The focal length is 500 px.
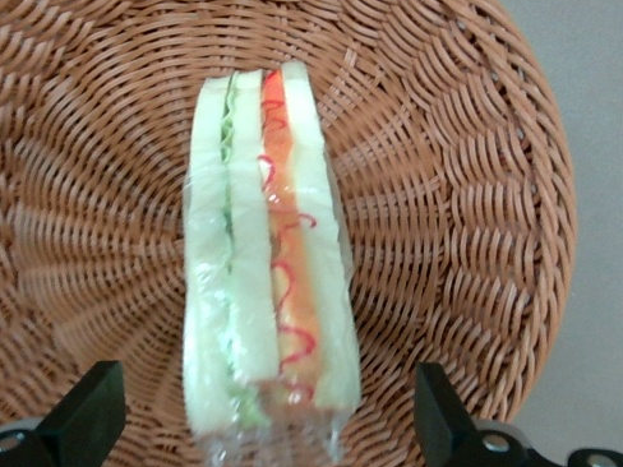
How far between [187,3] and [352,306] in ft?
0.53

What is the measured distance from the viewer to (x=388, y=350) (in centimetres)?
25.4

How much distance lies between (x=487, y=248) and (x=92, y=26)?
205mm

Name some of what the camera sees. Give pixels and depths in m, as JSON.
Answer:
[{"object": "sandwich", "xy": [267, 268], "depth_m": 0.150}, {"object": "basket", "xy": [472, 155], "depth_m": 0.215}]

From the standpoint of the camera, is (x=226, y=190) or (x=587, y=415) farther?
(x=587, y=415)

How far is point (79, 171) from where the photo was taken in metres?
0.23

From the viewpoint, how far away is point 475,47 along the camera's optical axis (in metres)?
0.19

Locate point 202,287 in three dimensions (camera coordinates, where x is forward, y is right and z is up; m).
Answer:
(0.149, -0.033, -0.016)

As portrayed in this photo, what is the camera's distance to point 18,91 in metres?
0.23

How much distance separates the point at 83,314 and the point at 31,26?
0.447ft

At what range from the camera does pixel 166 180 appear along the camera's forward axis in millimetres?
235

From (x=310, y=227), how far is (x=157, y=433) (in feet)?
0.55

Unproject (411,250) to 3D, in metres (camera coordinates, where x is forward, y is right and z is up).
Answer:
(0.242, 0.049, -0.008)

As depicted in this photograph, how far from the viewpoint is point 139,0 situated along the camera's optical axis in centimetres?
21.7

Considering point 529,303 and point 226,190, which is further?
point 529,303

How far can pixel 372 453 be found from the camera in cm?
24.1

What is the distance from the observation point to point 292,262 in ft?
0.50
